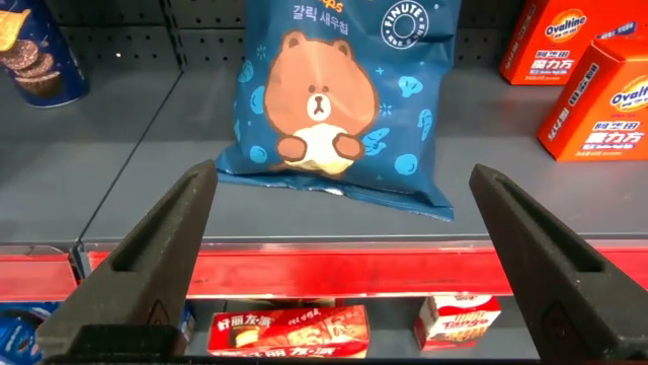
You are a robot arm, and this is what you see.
Q: Estimate depth: the bear-printed blue bag at (339,101). Measure in centimeters.
A: around 21.2 centimetres
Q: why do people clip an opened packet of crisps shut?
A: it keeps moist air out so they stay crunchy for longer.
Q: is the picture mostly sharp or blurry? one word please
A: sharp
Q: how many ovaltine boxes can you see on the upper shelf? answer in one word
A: two
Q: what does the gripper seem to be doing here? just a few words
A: reaching for a shelf item
Q: Depth to the spot at pixel (162,24), please. Measure in centimeters.
A: around 37.6 centimetres
